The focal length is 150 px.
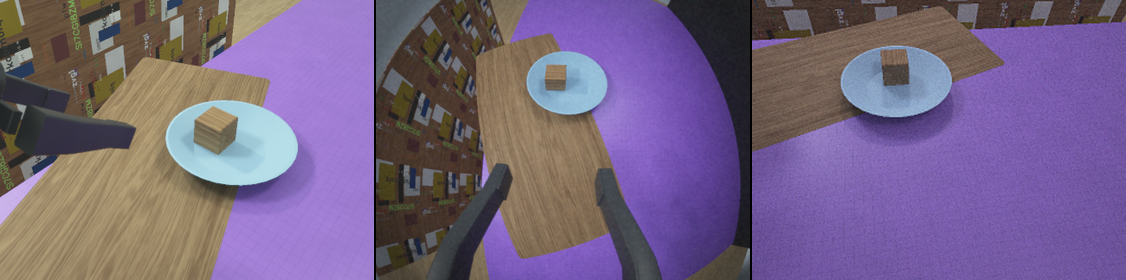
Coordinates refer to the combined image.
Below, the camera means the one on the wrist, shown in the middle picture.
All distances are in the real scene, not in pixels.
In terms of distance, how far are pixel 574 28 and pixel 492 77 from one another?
0.972 ft

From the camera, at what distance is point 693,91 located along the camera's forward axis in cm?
34.2

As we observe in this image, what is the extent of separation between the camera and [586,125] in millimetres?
294

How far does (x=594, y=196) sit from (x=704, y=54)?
870 mm

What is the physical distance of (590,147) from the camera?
283 millimetres

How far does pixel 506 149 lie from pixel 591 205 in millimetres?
194

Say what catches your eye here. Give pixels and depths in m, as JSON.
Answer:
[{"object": "plate", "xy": [578, 83], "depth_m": 0.314}, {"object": "cube", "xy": [556, 77], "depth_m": 0.267}]

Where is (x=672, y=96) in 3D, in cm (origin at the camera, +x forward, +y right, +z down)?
(32.8, 31.0, -12.4)

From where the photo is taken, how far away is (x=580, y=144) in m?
0.283

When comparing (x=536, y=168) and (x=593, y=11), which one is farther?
(x=593, y=11)

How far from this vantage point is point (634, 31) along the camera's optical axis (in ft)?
1.296

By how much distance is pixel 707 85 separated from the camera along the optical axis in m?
0.359

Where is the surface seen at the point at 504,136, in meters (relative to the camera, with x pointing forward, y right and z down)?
(0.282, -0.117, -0.007)

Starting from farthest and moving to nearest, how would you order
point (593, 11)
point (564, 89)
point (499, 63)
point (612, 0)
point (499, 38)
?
point (499, 38)
point (612, 0)
point (593, 11)
point (499, 63)
point (564, 89)

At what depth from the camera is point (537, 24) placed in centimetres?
37.8

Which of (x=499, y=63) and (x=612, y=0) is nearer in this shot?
(x=499, y=63)

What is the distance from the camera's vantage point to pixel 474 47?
631mm

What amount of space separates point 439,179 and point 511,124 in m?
0.481
